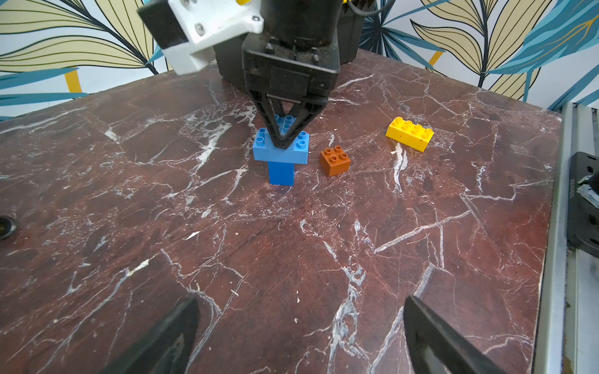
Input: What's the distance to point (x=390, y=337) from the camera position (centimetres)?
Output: 17.8 cm
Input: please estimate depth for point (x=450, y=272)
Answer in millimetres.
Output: 215 mm
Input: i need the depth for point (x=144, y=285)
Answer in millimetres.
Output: 198 mm
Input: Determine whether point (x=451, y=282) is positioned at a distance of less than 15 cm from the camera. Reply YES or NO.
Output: NO
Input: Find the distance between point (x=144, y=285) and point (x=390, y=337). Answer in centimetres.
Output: 22.7 cm
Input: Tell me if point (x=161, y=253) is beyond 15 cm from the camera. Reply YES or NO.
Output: YES
